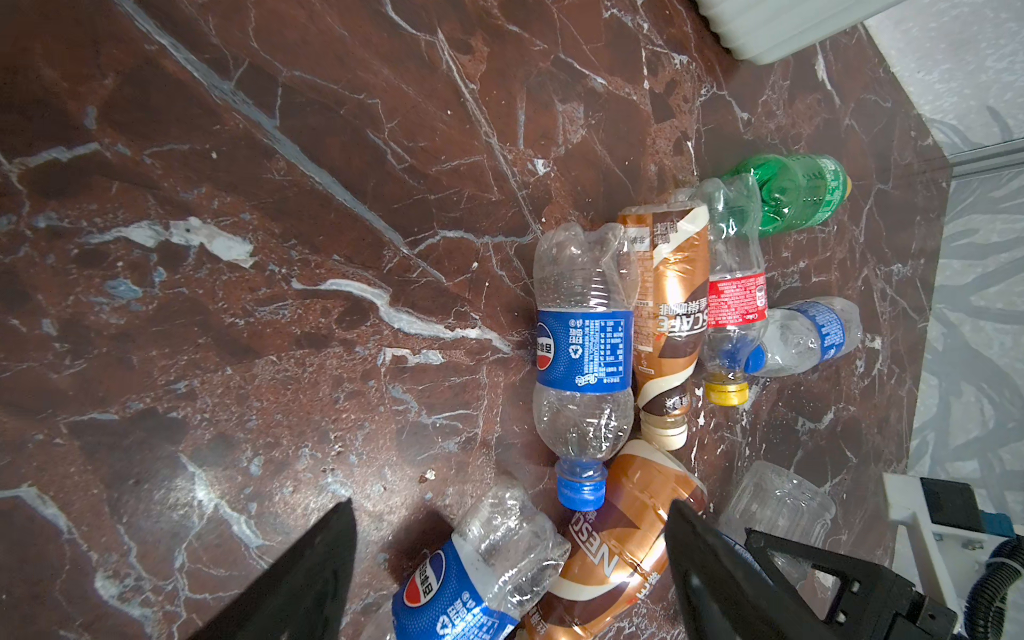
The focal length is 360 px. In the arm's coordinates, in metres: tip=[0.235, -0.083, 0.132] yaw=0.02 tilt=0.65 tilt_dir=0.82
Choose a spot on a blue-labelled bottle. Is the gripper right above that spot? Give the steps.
Blue-labelled bottle: pixel (584, 265)
Where the gripper would land: (403, 412)
Offset right in the picture ≈ 0.083 m
Offset up in the picture ≈ 0.075 m
Picture right, in the arm's axes = (cos(yaw), sin(yaw)) = (cos(0.02), sin(0.02)) = (1.000, 0.020)
Picture up, in the arm's axes = (-sin(yaw), cos(yaw)) = (-0.020, 1.000)
Move = offset right * picture right + offset up * picture up = 0.083 * (1.000, 0.020) + 0.075 * (-0.020, 1.000) = (0.082, 0.077) m
New position = tip + move = (0.235, -0.083) + (0.082, 0.077) = (0.317, -0.006) m
Distance to move = sqrt(0.082^2 + 0.077^2) = 0.112 m
Lined up (within 0.02 m)? 0.112 >= 0.02, so no
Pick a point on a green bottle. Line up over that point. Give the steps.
Green bottle: pixel (805, 185)
Where the gripper would land: (403, 412)
Offset right in the picture ≈ 0.294 m
Offset up in the picture ≈ 0.144 m
Picture right, in the arm's axes = (cos(yaw), sin(yaw)) = (cos(0.02), sin(0.02)) = (1.000, 0.020)
Picture up, in the arm's axes = (-sin(yaw), cos(yaw)) = (-0.020, 1.000)
Move = offset right * picture right + offset up * picture up = 0.294 * (1.000, 0.020) + 0.144 * (-0.020, 1.000) = (0.291, 0.150) m
New position = tip + move = (0.235, -0.083) + (0.291, 0.150) = (0.526, 0.067) m
Distance to move = sqrt(0.291^2 + 0.150^2) = 0.327 m
Lined up before the move (within 0.02 m)? 0.327 >= 0.02, so no
